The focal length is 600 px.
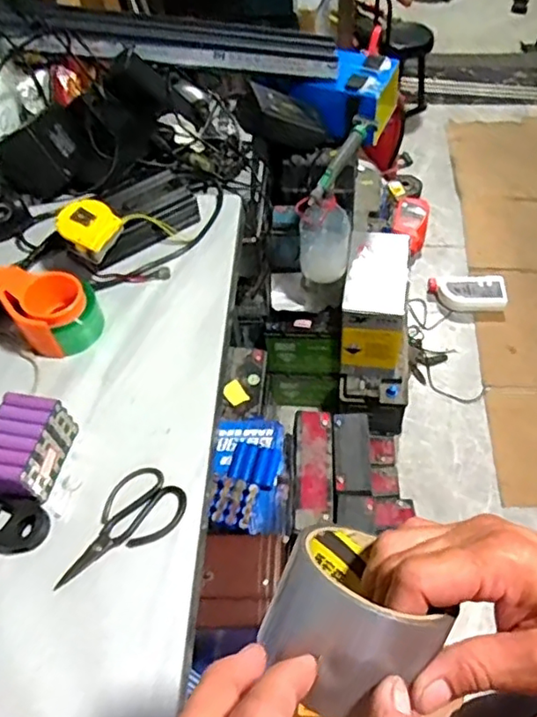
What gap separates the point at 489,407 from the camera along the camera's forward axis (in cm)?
158.6

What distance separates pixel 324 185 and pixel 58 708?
0.931 m

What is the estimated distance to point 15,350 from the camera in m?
0.872

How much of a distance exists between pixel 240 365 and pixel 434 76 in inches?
75.45

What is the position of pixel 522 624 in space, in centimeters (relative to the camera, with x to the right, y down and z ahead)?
(12.0, 12.6, 26.7)

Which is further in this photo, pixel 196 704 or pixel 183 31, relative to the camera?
pixel 183 31

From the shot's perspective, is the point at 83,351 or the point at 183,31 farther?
the point at 183,31

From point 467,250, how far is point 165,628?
5.410 feet

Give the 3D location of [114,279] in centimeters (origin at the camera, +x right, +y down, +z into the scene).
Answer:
(-22.6, -11.3, 92.8)

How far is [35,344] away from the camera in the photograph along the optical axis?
84.6cm

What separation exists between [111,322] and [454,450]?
97.6 cm

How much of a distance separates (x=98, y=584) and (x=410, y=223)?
1.610 m

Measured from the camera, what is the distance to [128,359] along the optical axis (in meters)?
0.847

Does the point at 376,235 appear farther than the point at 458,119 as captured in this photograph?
No

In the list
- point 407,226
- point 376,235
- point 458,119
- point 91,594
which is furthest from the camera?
point 458,119

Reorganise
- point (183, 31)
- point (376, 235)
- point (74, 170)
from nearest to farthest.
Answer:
point (74, 170) → point (183, 31) → point (376, 235)

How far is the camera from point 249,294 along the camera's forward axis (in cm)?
131.2

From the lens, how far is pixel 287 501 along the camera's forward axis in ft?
3.083

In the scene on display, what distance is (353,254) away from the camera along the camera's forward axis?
1.395 meters

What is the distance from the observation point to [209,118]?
121.6 cm

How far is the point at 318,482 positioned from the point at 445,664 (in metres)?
0.880

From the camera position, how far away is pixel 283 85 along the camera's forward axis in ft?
4.302

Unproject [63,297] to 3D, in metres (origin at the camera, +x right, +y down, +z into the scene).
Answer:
(-0.275, -0.080, 0.856)
